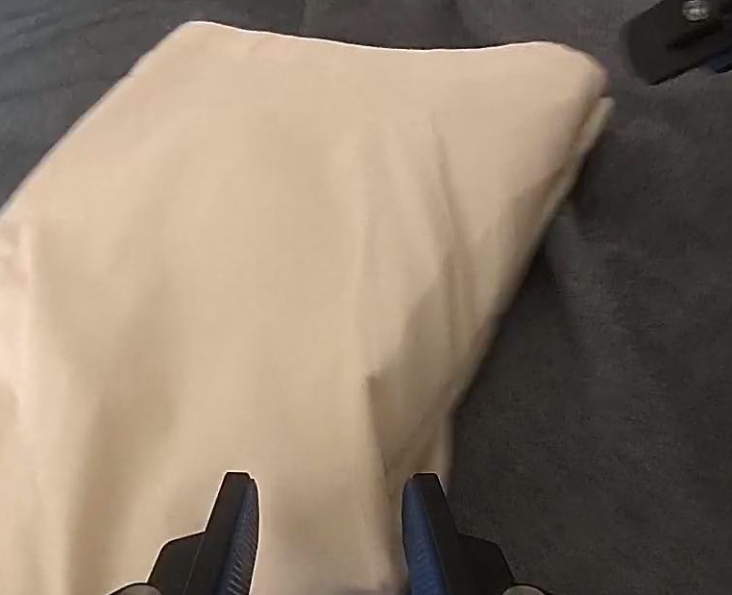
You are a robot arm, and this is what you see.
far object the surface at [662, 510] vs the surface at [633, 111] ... The surface at [633, 111].
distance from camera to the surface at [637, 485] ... 0.114 m.
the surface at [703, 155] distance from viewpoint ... 0.148 m.
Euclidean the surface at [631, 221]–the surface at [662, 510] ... 0.076 m.
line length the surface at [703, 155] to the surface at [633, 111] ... 0.028 m.
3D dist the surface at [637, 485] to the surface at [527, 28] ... 0.165 m.
